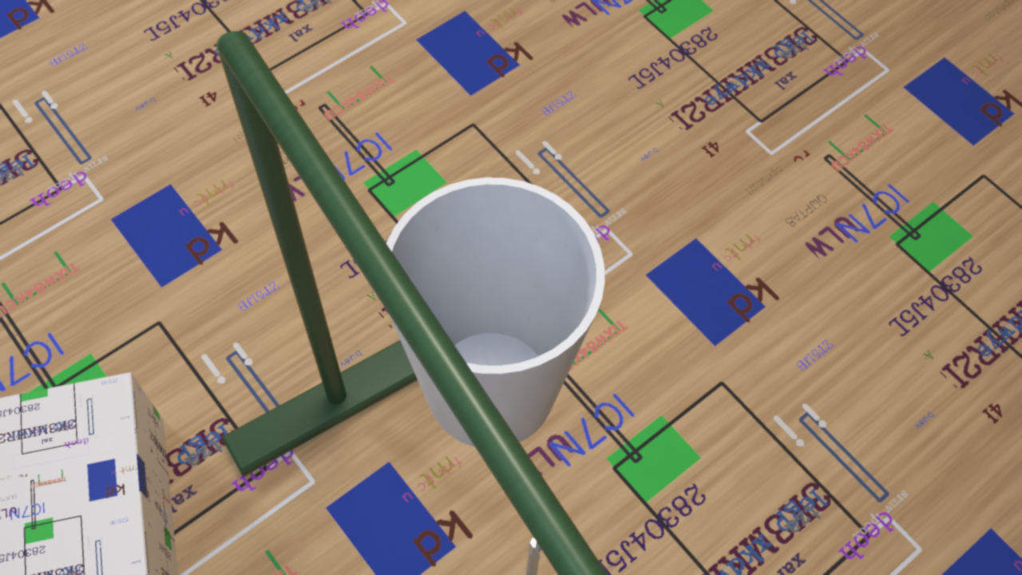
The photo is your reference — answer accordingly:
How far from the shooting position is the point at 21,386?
0.782 meters

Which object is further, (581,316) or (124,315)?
(124,315)

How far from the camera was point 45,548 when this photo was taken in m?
0.647

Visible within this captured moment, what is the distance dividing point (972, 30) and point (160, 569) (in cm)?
77.0

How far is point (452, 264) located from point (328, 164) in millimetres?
76

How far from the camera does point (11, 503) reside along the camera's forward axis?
0.659 m

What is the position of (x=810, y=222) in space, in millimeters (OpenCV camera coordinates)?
(229, -50, 860)

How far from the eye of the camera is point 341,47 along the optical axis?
93.2cm

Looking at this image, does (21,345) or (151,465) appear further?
(21,345)

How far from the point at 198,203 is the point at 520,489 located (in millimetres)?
566

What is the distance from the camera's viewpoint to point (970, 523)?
74.9 centimetres

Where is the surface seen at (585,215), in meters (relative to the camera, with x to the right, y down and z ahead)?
(0.057, -0.055, 0.859)

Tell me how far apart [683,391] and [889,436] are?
0.144m

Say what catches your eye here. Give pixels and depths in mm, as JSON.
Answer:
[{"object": "cup", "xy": [503, 291], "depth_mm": 494}]

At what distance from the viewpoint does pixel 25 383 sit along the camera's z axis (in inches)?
30.83

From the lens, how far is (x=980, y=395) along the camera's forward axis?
2.604 feet

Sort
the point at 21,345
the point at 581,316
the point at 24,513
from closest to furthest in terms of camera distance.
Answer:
1. the point at 581,316
2. the point at 24,513
3. the point at 21,345

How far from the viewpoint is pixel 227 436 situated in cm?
75.5
